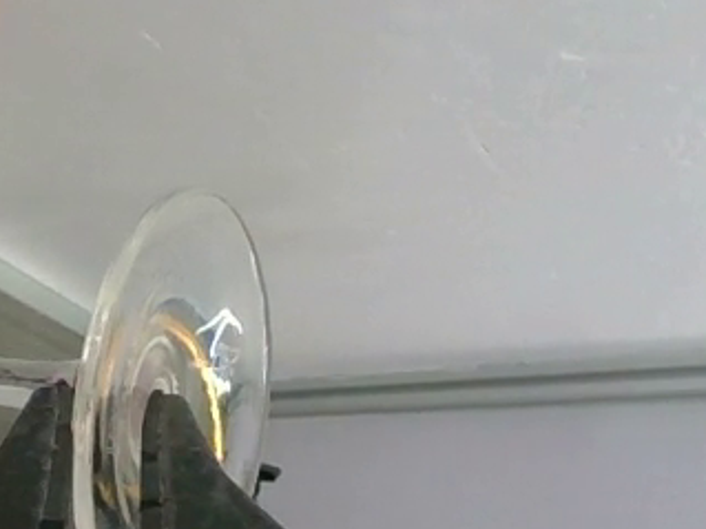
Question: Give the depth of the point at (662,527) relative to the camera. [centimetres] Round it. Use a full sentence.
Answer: The depth of the point at (662,527) is 78 centimetres.

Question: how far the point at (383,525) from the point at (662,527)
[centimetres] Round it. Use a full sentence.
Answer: The 3D distance between the point at (383,525) and the point at (662,527) comes to 21 centimetres.

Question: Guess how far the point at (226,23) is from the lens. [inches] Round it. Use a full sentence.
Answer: The range from the camera to the point at (226,23) is 16 inches.

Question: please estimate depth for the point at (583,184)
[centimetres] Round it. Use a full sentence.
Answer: The depth of the point at (583,184) is 55 centimetres.

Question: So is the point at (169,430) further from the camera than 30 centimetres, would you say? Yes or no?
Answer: No.

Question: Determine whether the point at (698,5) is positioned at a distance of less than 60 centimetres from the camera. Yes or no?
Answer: Yes.

